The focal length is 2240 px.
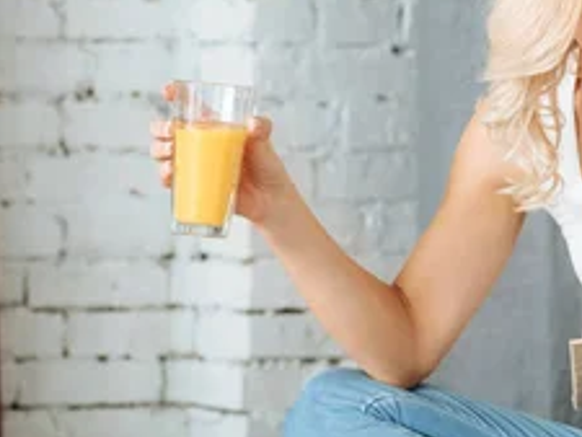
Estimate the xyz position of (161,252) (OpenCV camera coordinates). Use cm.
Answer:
(-21, 5, 369)

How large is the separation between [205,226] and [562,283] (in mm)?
1539

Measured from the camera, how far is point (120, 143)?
3643 mm

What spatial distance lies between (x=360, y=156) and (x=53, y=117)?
0.50 metres

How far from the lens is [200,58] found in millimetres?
3623

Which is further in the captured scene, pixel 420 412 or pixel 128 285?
pixel 128 285

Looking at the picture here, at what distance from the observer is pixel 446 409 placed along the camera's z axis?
2317mm

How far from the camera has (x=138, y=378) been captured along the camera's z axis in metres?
3.69

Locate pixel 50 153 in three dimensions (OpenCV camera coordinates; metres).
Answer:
(-0.38, -0.10, 3.61)

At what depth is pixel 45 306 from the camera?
364 cm

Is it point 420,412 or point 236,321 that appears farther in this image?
point 236,321

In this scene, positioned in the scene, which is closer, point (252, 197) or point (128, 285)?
point (252, 197)

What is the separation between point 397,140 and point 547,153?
1.27 meters

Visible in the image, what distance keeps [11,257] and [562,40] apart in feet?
5.01

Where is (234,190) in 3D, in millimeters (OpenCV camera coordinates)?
(-56, -28, 2221)

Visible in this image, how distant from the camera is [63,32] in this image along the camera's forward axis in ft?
11.8

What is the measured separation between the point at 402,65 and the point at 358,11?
12 centimetres

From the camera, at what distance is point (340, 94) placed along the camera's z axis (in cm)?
361

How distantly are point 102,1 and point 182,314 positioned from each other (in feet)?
1.73

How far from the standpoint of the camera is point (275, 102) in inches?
141

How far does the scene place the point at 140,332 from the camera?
3685mm
